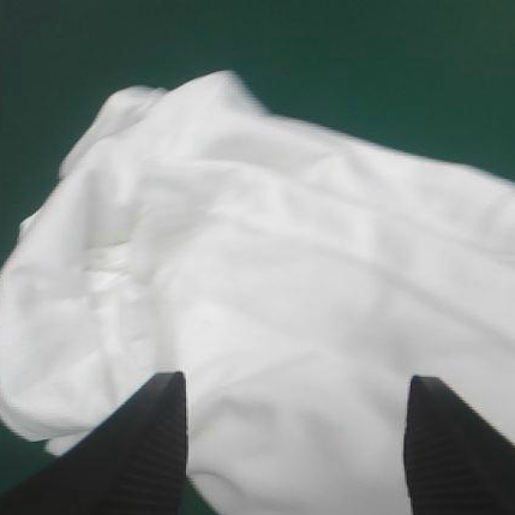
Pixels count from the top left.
[request] Are the gripper and the T-shirt located at (315, 312) aligned to within 0.8 in?
[reply] no
[request] Moving forward 2 in along where it's aimed, does the hand stay short of the T-shirt located at (315, 312)?
[reply] yes
